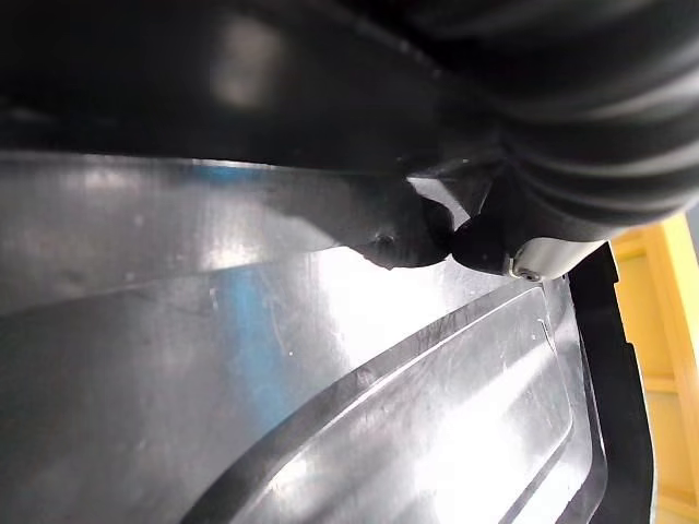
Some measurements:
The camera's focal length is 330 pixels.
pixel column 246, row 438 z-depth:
8.5 centimeters
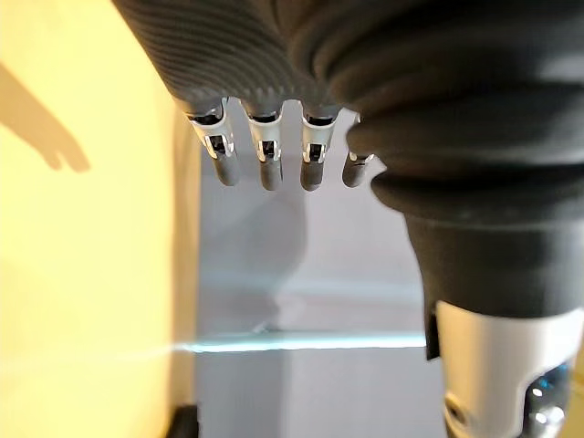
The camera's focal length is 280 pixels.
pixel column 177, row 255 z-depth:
37.1 centimeters
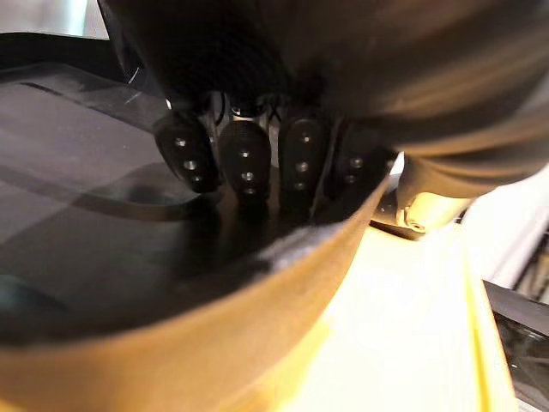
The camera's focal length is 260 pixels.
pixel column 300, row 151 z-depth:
8.6 centimeters
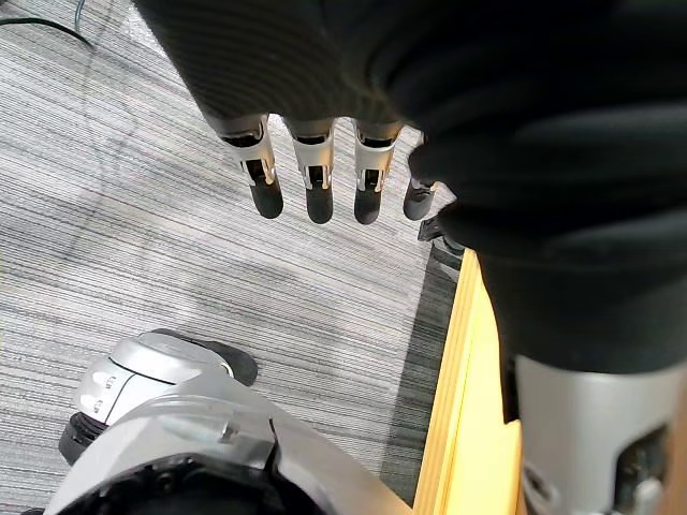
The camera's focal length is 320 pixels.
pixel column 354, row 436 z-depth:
61.9 centimeters
